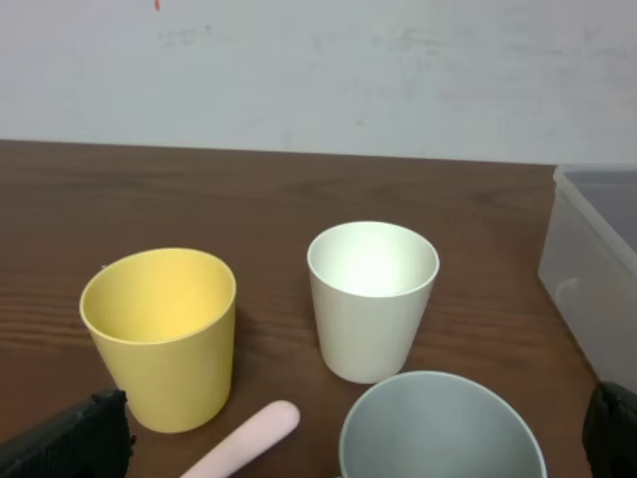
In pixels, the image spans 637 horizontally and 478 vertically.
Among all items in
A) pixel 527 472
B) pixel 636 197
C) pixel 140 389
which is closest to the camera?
pixel 527 472

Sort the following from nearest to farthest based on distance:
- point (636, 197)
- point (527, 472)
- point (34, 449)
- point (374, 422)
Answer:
point (34, 449)
point (527, 472)
point (374, 422)
point (636, 197)

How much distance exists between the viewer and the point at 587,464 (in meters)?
0.258

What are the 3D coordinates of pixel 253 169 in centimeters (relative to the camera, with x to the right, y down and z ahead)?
(-7.4, -8.0, 56.3)

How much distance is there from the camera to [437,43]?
51.9 centimetres

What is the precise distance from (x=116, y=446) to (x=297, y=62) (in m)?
0.508

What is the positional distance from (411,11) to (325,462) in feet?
1.472

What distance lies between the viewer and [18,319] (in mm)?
351

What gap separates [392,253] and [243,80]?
34.1cm

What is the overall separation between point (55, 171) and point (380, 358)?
45.0 centimetres

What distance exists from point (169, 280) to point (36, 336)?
126mm

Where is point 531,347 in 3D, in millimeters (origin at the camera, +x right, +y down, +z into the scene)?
(154, 78, 333)

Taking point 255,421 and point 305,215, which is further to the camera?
point 305,215

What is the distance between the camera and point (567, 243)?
1.103 ft

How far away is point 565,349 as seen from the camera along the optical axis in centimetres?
33.2

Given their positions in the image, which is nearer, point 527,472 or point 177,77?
point 527,472

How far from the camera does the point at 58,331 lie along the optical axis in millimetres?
342

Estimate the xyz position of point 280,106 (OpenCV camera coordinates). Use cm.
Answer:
(-4.4, -15.7, 57.2)

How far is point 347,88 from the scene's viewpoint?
55.3 centimetres

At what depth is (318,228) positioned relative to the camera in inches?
18.18

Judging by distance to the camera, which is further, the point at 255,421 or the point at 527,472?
the point at 255,421

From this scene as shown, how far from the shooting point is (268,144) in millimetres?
599

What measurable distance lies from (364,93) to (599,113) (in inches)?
11.15
